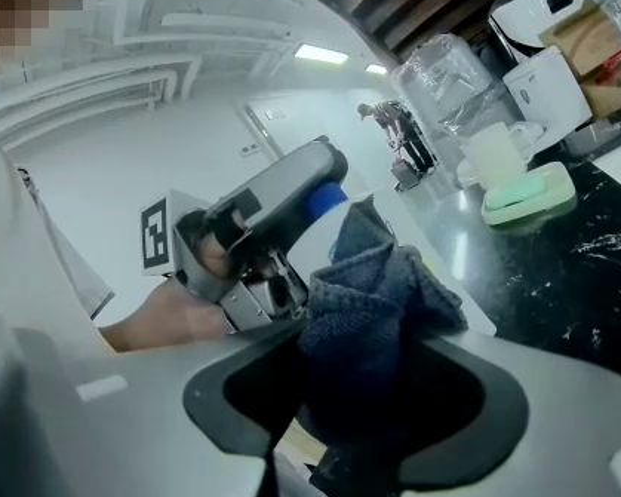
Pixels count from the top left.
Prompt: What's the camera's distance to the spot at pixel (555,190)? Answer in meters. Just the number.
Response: 0.16

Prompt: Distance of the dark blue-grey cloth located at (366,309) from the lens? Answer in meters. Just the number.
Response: 0.08

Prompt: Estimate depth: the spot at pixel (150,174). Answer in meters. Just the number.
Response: 1.51

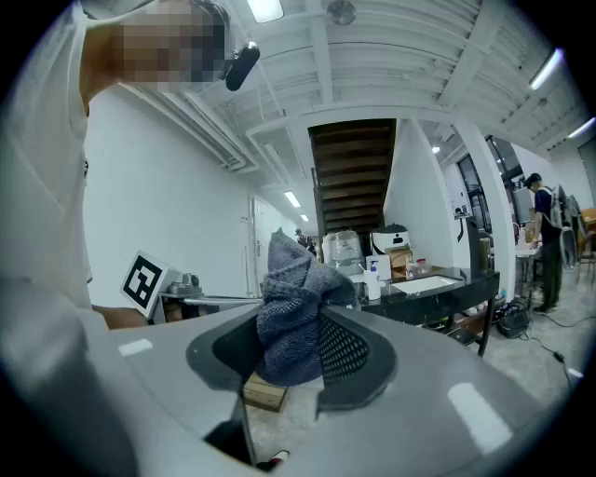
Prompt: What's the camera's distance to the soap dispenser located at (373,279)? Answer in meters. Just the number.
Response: 0.65

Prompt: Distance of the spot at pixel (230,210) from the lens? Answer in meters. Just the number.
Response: 2.05

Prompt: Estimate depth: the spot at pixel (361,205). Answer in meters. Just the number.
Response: 2.56

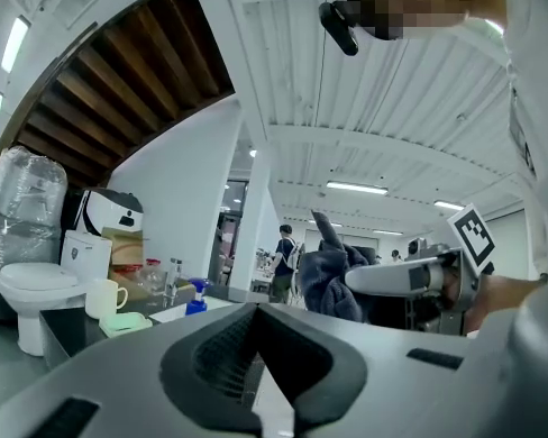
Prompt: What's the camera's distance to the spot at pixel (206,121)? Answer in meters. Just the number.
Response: 1.69

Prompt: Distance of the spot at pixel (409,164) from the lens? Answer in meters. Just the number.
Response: 2.50

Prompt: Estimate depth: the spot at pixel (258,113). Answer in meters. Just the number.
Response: 1.77

